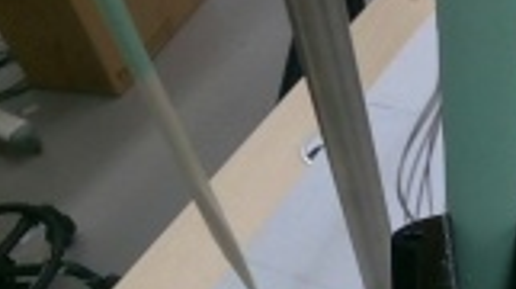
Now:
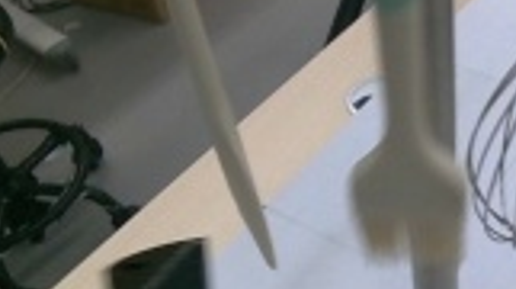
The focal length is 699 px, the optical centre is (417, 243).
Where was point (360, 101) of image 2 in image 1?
[312, 152]
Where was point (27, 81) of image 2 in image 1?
out of view
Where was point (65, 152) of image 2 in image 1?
[39, 232]
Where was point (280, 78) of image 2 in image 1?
[239, 135]
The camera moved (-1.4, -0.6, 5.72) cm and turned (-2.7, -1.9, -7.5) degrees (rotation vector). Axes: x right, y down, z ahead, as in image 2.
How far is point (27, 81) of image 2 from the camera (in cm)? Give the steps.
Same point in image 1: out of view, so can't triangulate
Estimated depth ≈ 159.6 cm
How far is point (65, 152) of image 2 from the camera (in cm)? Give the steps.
Same point in image 1: (39, 232)
Lens distortion: small
With the camera's turn undone = (39, 232) rotated by (2.7, 1.9, 7.5) degrees = (74, 152)
Shift in x = 74 − 65 = 9 px, too small to triangulate
Estimated depth ≈ 138.5 cm
